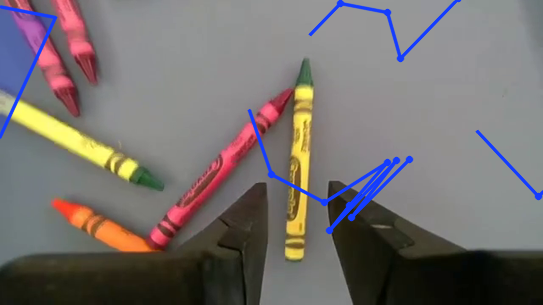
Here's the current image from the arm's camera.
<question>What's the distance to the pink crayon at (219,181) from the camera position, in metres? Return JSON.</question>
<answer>{"answer_m": 0.121}</answer>
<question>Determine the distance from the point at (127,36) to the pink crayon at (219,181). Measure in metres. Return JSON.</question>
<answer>{"answer_m": 0.078}</answer>
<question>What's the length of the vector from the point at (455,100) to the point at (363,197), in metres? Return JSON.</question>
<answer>{"answer_m": 0.088}</answer>
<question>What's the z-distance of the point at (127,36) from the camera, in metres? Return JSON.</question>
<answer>{"answer_m": 0.125}</answer>
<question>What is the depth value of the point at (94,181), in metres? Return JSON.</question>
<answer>{"answer_m": 0.122}</answer>
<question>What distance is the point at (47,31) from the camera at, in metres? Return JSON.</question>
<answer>{"answer_m": 0.119}</answer>
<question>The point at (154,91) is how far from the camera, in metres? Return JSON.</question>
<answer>{"answer_m": 0.125}</answer>
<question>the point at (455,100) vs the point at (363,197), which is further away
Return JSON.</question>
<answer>{"answer": "point at (455,100)"}</answer>
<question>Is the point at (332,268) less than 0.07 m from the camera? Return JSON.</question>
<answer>{"answer": false}</answer>
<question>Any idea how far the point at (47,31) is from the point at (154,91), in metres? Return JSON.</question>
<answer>{"answer_m": 0.051}</answer>
